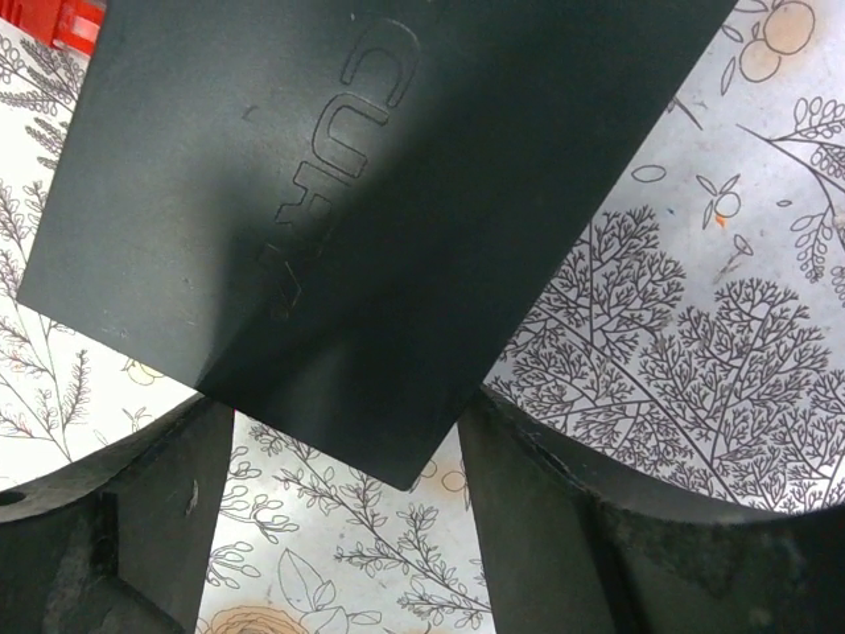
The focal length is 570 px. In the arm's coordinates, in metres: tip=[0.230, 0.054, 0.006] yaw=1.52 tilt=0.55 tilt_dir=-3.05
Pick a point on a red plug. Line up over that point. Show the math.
Red plug: at (56, 29)
Spot straight below the gripper: (344, 393)
Error right in the picture ≈ -0.056 m
Error up in the picture ≈ 0.085 m
Picture right, in the arm's axes = (cos(yaw), sin(yaw)) = (cos(1.52), sin(1.52)) = (0.051, 0.999)
Picture up, in the arm's axes = (-sin(yaw), cos(yaw)) = (-0.999, 0.051)
Move = error right × picture right + error up × picture up = -0.056 × (0.051, 0.999) + 0.085 × (-0.999, 0.051) = (-0.088, -0.052) m
Target = tip + move = (0.230, 0.054) + (-0.088, -0.052) = (0.142, 0.002) m
Length of the move = √((-0.088)² + (-0.052)²) = 0.102 m
Lined up to begin with (within 0.02 m)? 0.102 ≥ 0.02, so no
